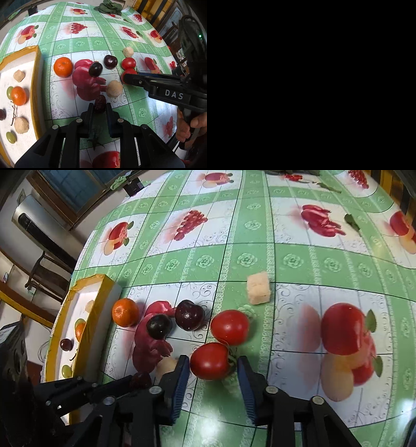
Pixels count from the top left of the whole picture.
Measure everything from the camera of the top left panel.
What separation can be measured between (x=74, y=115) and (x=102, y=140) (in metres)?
0.065

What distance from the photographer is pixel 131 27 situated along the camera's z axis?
0.307m

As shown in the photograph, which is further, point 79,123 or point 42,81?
point 42,81

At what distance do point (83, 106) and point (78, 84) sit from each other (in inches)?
1.64

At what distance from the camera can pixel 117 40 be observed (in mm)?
216

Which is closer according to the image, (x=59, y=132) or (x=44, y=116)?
(x=59, y=132)

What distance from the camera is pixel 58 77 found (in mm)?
137

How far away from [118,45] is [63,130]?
237mm

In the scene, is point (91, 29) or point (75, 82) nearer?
point (75, 82)

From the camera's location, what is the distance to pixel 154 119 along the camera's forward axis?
0.141 meters

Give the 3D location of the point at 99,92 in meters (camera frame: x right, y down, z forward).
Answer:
(0.000, 0.014, 0.142)

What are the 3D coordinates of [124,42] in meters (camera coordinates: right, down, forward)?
(0.078, -0.133, 0.220)

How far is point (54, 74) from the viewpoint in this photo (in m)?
0.137

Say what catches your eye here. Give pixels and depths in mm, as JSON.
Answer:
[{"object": "dark red date", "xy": [100, 105], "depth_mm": 114}, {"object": "green tomato stem", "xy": [95, 141], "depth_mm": 107}, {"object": "yellow-rimmed white tray", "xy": [35, 72], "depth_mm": 94}]

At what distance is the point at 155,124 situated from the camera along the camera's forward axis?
137 millimetres

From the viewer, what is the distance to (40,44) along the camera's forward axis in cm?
16.0

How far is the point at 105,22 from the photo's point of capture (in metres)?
0.263

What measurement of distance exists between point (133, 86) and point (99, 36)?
6.81 inches
